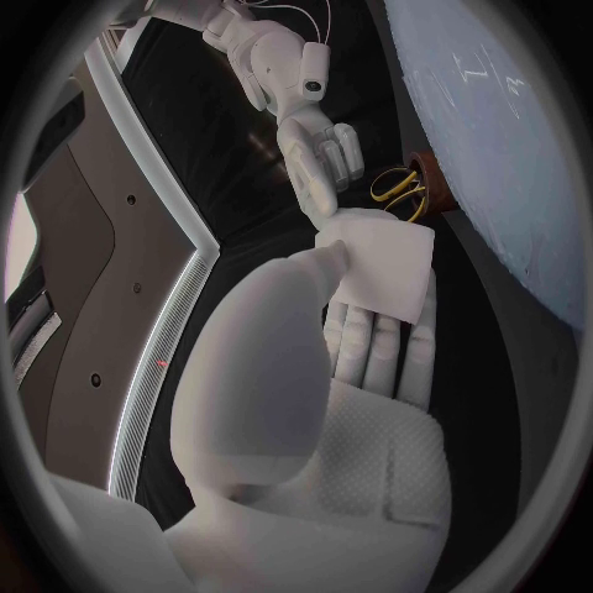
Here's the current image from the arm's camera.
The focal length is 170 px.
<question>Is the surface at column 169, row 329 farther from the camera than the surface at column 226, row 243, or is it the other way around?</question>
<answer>The surface at column 226, row 243</answer>
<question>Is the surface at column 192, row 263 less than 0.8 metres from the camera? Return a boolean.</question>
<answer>False</answer>
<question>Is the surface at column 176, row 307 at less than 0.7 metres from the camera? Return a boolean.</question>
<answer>False</answer>
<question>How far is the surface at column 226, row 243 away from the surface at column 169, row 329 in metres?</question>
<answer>About 0.81 metres</answer>
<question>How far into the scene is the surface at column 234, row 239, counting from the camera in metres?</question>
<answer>About 1.46 metres</answer>
